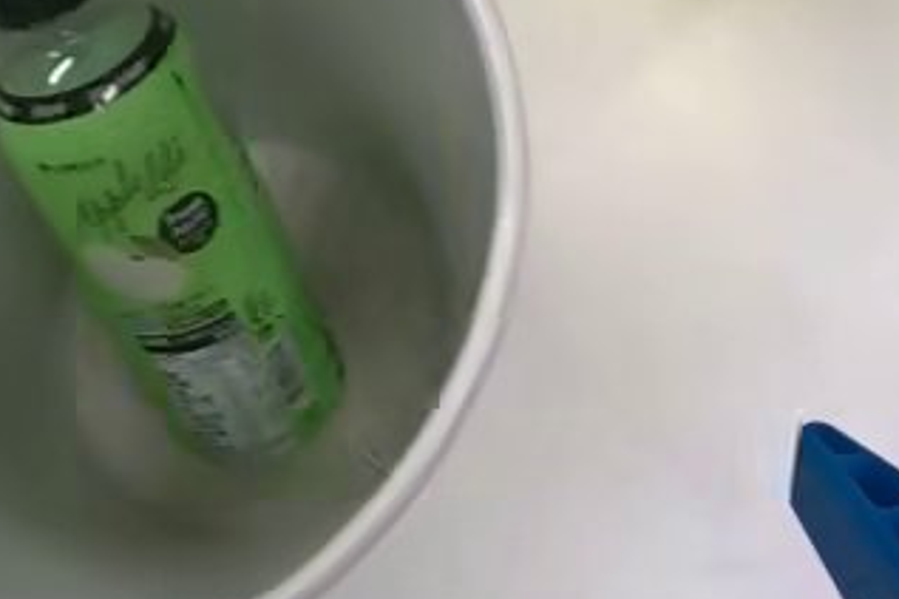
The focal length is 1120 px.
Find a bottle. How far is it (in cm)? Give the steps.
Pixel: (160, 222)
Opposite edges: (52, 229), (231, 136)
Span in pixels = √((231 − 52)² + (229 − 136)²) = 202 px
Physical span ≈ 5.8 cm
Distance from the camera = focal length × physical span / span in pixels = 1120 × 5.8 / 202 = 32.2 cm
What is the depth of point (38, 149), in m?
0.301
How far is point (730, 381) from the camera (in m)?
0.425
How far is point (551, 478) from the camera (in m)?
0.420
